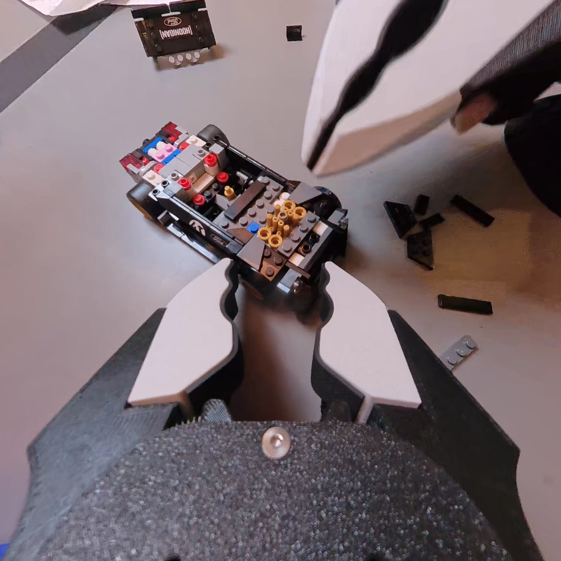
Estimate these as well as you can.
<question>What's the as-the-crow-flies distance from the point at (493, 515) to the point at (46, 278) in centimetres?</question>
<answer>22.5 centimeters</answer>
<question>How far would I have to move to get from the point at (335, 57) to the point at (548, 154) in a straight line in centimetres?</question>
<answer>20.4 centimeters</answer>
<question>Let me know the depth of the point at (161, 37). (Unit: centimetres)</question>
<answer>21.2 centimeters</answer>
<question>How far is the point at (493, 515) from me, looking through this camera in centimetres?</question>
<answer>4.3 centimeters</answer>
